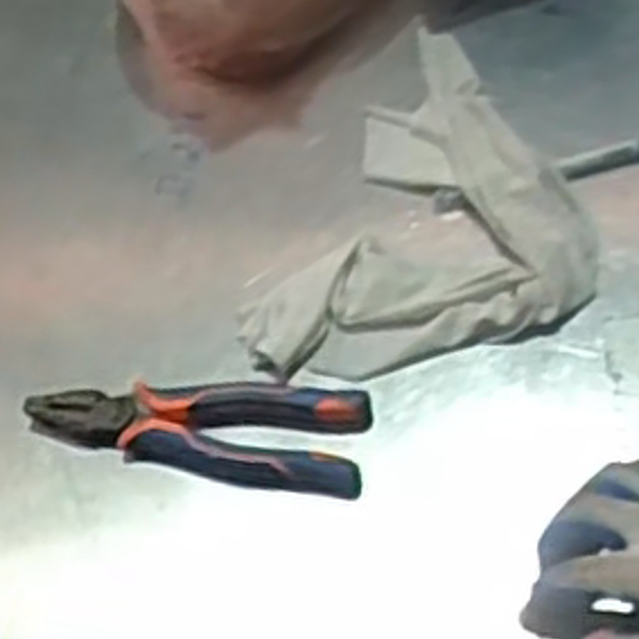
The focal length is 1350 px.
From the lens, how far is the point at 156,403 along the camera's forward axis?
0.776 metres

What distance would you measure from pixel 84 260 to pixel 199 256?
72mm

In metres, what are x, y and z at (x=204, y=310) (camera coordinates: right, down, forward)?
(-0.070, -0.006, 0.835)

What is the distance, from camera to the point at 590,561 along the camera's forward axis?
26.03 inches

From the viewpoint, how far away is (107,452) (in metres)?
0.777

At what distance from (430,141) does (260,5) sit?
1.317 ft

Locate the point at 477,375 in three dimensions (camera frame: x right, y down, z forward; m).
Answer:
(0.093, 0.033, 0.790)

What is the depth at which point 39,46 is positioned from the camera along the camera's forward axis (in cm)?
93.4

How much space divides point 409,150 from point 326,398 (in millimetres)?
186

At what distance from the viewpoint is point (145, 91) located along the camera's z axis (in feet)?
2.973

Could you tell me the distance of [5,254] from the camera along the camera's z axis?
86.2 cm

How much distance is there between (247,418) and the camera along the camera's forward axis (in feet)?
2.543

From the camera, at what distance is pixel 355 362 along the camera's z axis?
0.790 meters

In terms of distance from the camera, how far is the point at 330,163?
34.80 inches

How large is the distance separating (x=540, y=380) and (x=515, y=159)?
0.136 m

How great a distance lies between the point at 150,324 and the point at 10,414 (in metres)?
0.096

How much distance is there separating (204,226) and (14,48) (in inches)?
7.84

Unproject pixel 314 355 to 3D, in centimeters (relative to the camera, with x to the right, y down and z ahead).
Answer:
(-0.2, 2.1, 79.1)
